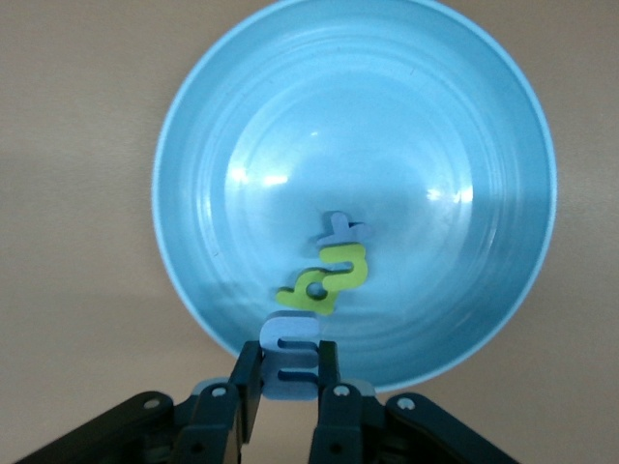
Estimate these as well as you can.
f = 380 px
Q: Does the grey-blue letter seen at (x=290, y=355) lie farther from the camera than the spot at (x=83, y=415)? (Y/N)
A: N
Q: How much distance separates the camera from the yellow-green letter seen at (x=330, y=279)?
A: 20.3 centimeters
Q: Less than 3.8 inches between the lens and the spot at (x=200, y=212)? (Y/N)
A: N
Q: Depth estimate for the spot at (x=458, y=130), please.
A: 20.2 centimeters
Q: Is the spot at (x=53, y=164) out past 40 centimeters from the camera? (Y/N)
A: N
